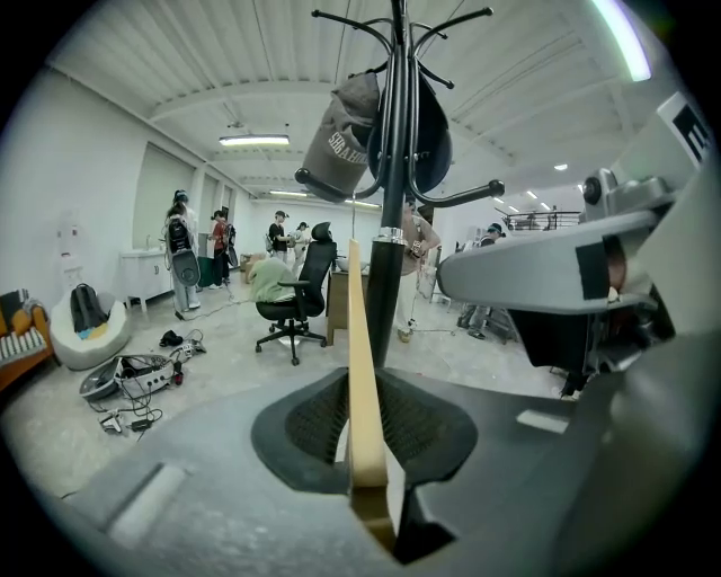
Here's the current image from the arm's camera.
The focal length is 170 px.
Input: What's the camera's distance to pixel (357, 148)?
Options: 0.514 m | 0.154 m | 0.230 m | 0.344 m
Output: 0.230 m
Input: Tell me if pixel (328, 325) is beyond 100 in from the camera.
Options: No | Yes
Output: No
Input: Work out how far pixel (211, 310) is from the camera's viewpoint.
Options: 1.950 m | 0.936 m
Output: 1.950 m
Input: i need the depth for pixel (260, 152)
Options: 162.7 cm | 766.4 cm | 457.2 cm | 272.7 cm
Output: 272.7 cm
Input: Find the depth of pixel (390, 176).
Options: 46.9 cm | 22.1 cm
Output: 22.1 cm
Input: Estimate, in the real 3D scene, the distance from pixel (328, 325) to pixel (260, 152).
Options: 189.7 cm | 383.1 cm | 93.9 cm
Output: 383.1 cm
